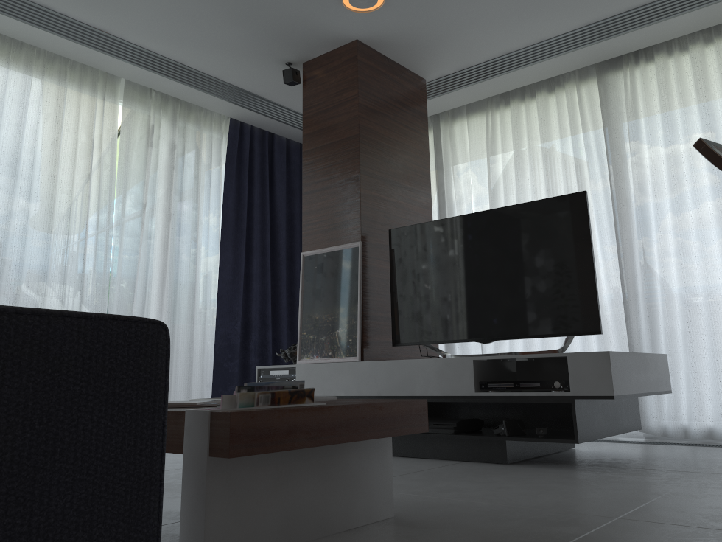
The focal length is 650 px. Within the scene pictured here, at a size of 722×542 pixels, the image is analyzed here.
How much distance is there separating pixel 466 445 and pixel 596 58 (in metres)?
2.84

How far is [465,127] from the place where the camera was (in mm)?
5317

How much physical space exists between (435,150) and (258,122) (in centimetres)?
152

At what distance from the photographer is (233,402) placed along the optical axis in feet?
5.43

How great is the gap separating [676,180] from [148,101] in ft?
12.3

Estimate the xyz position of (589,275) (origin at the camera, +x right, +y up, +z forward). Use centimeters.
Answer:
(110, -2, 315)

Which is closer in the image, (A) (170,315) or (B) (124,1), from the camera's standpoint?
(B) (124,1)

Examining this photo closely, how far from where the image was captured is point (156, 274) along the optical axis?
4743 millimetres

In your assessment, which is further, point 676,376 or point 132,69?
point 132,69

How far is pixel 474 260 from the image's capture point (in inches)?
140

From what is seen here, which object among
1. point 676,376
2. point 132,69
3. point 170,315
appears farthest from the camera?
point 170,315

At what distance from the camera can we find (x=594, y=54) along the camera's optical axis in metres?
4.40

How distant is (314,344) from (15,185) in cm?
209

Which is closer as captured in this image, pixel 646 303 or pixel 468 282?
pixel 468 282

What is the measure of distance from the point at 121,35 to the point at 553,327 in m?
3.13

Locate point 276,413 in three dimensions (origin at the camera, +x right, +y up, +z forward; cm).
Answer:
(-21, -35, 163)

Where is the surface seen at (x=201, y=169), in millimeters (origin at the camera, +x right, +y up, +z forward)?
(-1285, 818, 5195)

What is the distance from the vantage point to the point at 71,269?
4.28m

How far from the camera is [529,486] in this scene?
8.37ft

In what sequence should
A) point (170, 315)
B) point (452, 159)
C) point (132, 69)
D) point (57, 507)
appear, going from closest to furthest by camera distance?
point (57, 507), point (132, 69), point (170, 315), point (452, 159)

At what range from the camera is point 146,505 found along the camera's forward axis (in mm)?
896

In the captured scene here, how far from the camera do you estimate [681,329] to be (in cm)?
413

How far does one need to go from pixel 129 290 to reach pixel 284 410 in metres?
3.22
